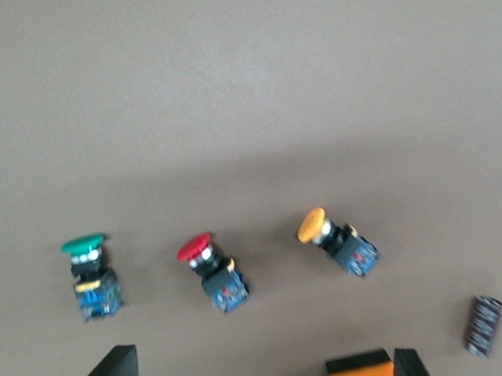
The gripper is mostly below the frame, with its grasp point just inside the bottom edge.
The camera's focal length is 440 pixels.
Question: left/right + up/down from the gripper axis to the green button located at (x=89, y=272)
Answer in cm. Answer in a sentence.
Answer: It's 18.9 cm to the left and 3.9 cm down in the gripper's frame.

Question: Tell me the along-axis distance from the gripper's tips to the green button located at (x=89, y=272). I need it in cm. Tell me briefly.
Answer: I'd say 25.5 cm.

